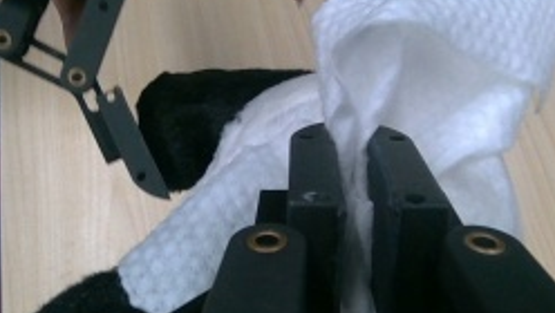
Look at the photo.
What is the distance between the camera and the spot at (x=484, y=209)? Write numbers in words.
One hundred fourteen millimetres
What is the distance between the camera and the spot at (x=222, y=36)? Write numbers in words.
Three hundred fifty-seven millimetres
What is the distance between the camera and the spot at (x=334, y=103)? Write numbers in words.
One hundred four millimetres
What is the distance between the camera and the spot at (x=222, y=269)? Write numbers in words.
Sixty-five millimetres
